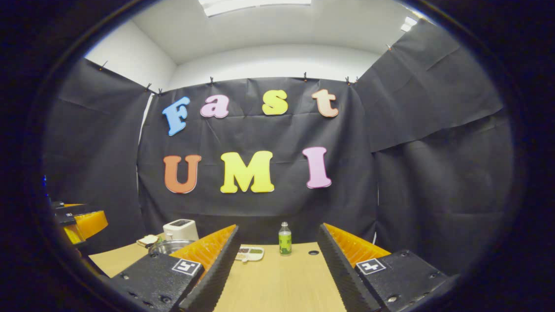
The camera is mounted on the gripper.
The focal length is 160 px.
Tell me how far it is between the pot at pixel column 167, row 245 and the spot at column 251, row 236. 62.6cm
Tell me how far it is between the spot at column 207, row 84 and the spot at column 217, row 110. 41.8cm
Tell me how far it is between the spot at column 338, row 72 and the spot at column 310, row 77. 57.6cm
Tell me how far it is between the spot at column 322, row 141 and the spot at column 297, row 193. 44.7cm
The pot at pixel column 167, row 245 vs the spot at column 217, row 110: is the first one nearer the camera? yes
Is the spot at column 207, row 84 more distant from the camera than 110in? no
